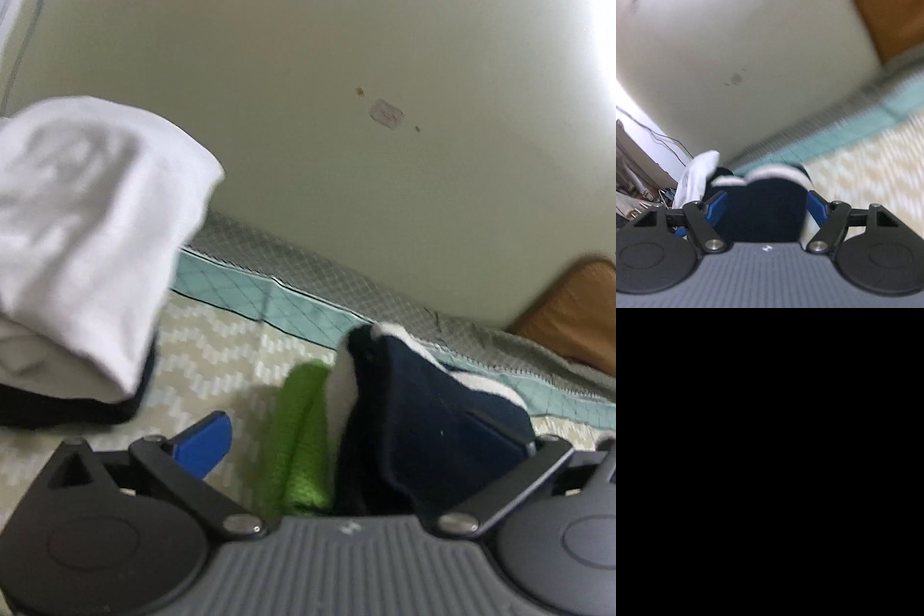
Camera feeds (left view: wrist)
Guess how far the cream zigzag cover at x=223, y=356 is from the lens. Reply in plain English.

The cream zigzag cover at x=223, y=356 sits 27.2 cm from the camera.

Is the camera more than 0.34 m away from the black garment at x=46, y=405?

Nope.

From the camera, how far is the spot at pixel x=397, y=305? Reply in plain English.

Measured from the camera, the spot at pixel x=397, y=305 is 46.7 cm away.

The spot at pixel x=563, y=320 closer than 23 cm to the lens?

Nope.

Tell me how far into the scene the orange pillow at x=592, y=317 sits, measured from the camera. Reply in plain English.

From where the picture was taken, the orange pillow at x=592, y=317 is about 46.3 cm away.

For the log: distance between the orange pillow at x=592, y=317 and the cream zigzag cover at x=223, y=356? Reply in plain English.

Measured point to point, the orange pillow at x=592, y=317 and the cream zigzag cover at x=223, y=356 are 54.8 cm apart.

